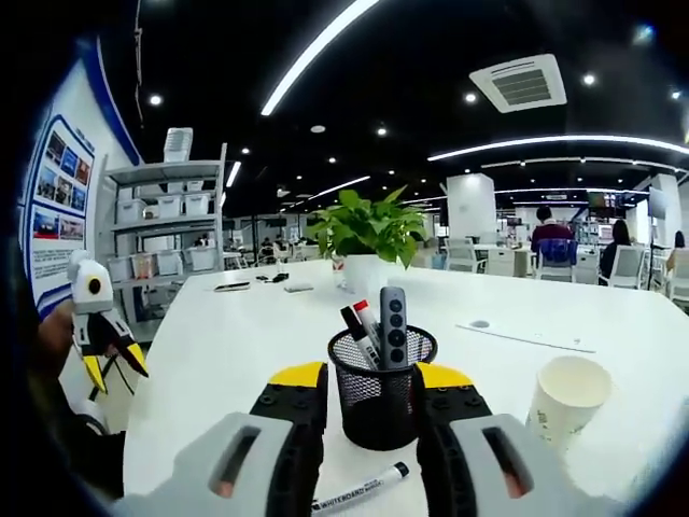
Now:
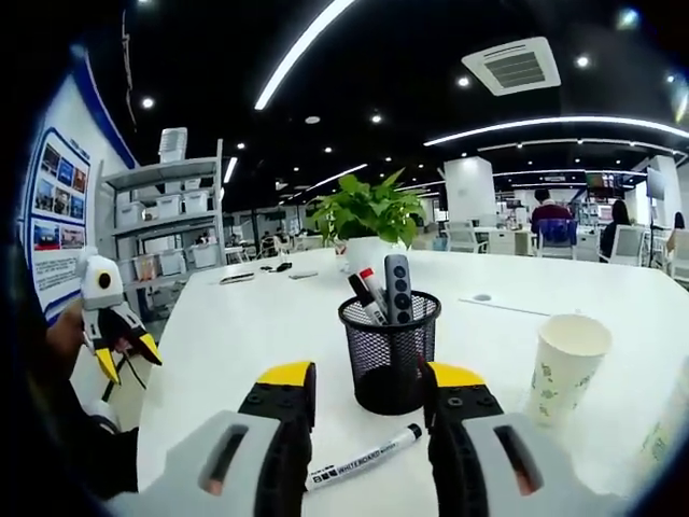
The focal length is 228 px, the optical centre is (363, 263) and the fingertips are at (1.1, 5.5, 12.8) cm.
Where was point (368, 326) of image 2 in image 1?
[359, 369]
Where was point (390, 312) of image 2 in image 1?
[383, 349]
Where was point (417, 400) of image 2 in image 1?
[407, 435]
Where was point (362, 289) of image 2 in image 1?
[355, 322]
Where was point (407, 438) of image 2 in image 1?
[393, 476]
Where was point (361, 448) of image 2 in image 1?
[346, 484]
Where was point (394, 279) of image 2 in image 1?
[389, 314]
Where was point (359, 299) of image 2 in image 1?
[351, 332]
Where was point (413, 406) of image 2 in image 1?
[403, 441]
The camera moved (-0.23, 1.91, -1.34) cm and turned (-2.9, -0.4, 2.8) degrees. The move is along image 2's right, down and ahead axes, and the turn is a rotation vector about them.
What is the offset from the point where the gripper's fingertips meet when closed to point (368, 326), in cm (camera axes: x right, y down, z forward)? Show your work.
Match in image 1: (359, 369)
Lens distortion: too large to triangulate
Estimated depth ≈ 16.1 cm
Right of the camera ≈ 0.4 cm
Down from the camera ≈ 4.6 cm
From the fingertips = (right, down, depth) − fingertips = (0.4, 4.6, 16.1) − (1.1, 5.5, 12.8) = (-0.7, -0.9, 3.3) cm
Between the fingers? no
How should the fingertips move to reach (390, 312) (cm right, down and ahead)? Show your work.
Match in image 1: (383, 349)
Lens distortion: too large to triangulate
Estimated depth ≈ 21.1 cm
Right of the camera ≈ 2.5 cm
Down from the camera ≈ 4.7 cm
From the fingertips = (right, down, depth) − fingertips = (2.5, 4.7, 21.1) − (1.1, 5.5, 12.8) = (1.4, -0.8, 8.3) cm
Between the fingers? no
